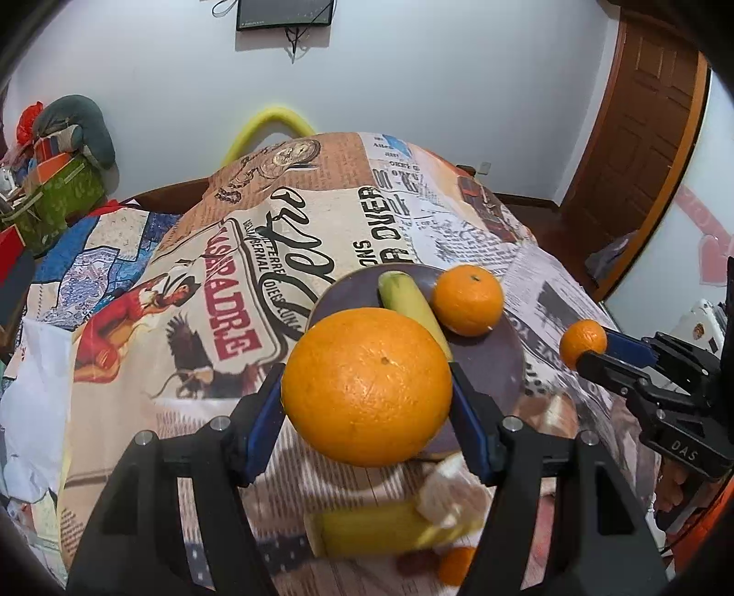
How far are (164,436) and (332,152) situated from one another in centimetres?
50.7

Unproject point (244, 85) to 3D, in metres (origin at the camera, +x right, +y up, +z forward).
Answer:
(-0.551, 0.941, 0.906)

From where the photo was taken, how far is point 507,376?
220mm

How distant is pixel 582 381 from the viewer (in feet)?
0.76

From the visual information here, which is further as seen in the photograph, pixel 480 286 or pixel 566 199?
pixel 566 199

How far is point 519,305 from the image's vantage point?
11.61 inches

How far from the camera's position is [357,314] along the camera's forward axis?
0.346ft

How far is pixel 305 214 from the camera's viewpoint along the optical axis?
1.274 ft

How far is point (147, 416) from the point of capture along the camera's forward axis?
0.15 meters

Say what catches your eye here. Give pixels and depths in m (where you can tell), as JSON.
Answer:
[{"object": "yellow banana", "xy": [376, 527], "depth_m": 0.120}, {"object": "dark purple plate", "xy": [491, 362], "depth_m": 0.235}, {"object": "small orange fruit", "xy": [454, 566]}]

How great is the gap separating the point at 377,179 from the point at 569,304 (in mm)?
375

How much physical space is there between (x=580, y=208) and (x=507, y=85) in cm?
111.5

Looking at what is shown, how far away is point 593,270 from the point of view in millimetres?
1347

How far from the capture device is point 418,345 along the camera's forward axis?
98 mm

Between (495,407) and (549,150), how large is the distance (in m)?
2.22

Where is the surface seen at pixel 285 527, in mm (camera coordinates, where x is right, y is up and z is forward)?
(-53, -147, 129)

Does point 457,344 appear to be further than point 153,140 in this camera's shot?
No
